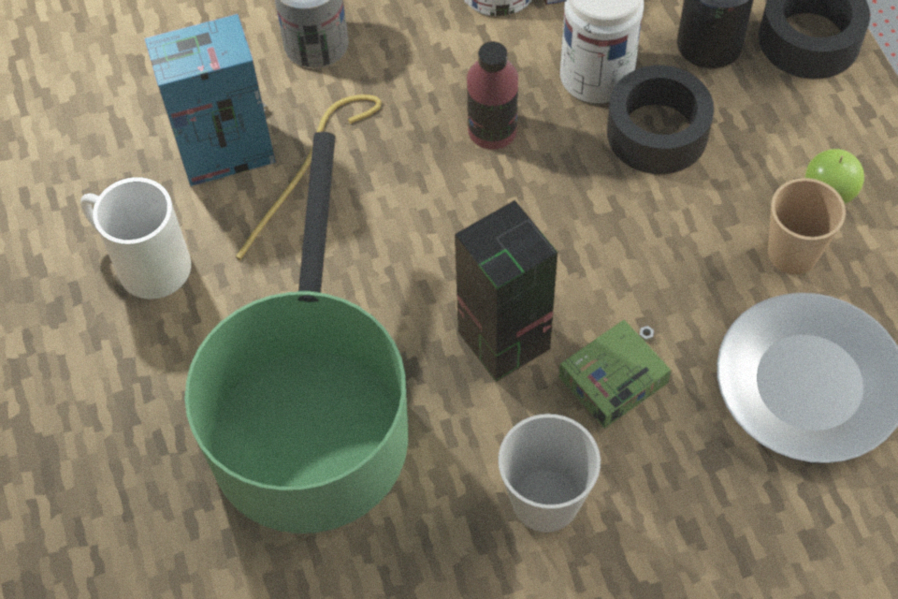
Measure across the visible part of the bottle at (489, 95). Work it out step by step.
Physical span ≈ 5.3 cm
Edges: (467, 95), (517, 95)
Span in pixels = 517 - 467 = 50 px
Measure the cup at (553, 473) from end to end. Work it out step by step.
Physical span ≈ 10.1 cm
Edges: (533, 417), (571, 521)
Span in pixels = √((571 - 533)² + (521 - 417)²) = 111 px
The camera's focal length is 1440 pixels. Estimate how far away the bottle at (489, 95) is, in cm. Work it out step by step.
Depth = focal length · physical span / span in pixels = 1440 · 5.3 / 50 = 152.6 cm
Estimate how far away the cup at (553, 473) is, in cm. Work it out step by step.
Depth = focal length · physical span / span in pixels = 1440 · 10.1 / 111 = 131.0 cm
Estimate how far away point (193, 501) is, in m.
1.380
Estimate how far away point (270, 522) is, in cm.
134.8
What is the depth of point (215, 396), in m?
1.400
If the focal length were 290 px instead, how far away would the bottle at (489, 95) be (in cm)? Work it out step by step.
Depth = focal length · physical span / span in pixels = 290 · 5.3 / 50 = 30.7 cm
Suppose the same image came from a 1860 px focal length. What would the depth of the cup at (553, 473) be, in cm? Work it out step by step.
Depth = focal length · physical span / span in pixels = 1860 · 10.1 / 111 = 169.2 cm
